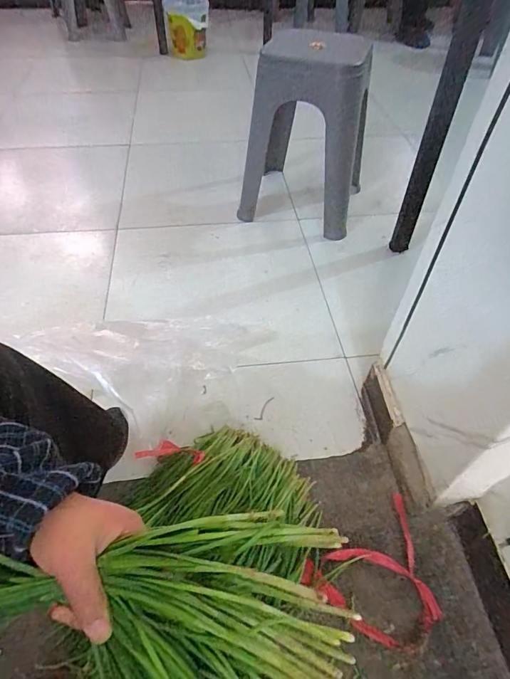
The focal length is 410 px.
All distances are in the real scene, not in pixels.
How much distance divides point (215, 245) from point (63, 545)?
42.44 inches

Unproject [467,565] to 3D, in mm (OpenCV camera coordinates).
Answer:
(371, 394, 716)

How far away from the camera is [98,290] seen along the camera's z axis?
1.224m

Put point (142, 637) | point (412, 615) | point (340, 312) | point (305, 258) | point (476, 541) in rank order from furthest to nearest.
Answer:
point (305, 258) → point (340, 312) → point (476, 541) → point (412, 615) → point (142, 637)

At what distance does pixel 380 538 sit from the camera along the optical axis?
74.4cm

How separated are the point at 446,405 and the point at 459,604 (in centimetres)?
34.0

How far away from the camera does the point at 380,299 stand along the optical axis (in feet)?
3.811

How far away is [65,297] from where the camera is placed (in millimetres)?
1206

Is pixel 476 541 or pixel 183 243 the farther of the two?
pixel 183 243

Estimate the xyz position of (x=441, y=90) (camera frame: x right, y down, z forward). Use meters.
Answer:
(0.454, -0.606, 1.000)

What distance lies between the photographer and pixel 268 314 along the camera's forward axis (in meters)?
1.079

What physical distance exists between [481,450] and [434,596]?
29.8 centimetres

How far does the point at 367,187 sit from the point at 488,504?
1.207 metres

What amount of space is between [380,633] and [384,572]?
3.36 inches

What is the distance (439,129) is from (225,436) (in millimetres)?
937

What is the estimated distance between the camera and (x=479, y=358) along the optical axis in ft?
1.802

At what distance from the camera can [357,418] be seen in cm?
89.8

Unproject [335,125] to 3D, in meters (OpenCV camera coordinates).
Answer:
(0.245, -0.650, 1.246)

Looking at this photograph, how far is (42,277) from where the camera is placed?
1.218 meters

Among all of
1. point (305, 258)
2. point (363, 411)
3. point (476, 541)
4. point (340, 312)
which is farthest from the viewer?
point (305, 258)

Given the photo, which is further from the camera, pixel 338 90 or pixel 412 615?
pixel 338 90

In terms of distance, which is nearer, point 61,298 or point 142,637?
point 142,637

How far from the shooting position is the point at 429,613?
0.661 m
